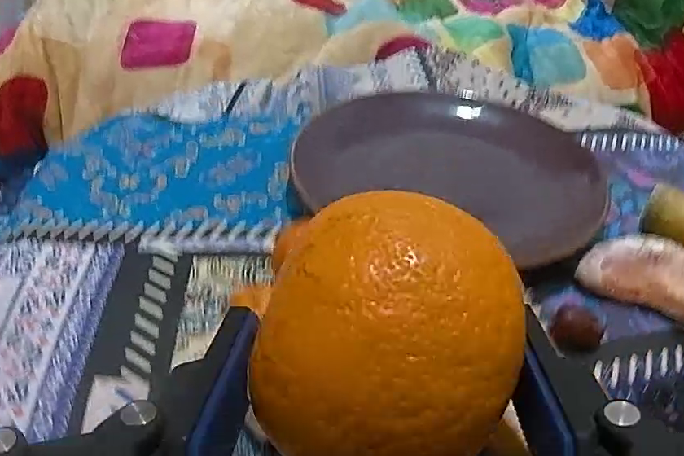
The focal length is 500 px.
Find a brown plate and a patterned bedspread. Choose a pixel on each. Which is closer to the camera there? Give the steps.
Brown plate: at (509, 168), depth: about 32.6 cm
Patterned bedspread: at (160, 14), depth: about 57.3 cm
Compare the depths: 32.6 < 57.3
Closer: brown plate
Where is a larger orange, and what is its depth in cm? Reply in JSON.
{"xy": [391, 337], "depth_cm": 8.0}
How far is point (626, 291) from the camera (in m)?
0.235
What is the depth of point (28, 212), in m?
0.259
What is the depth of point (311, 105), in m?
0.498
